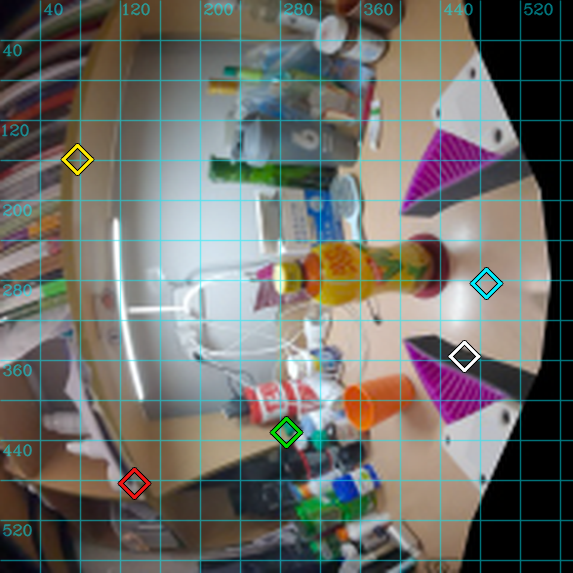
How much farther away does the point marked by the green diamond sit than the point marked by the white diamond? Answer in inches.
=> Approx. 20.3 in
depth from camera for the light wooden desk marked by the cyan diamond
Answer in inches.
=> Approx. 10.3 in
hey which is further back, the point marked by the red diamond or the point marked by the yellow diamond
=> The point marked by the red diamond
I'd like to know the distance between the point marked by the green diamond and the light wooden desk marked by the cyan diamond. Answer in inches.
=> Approx. 22.1 in
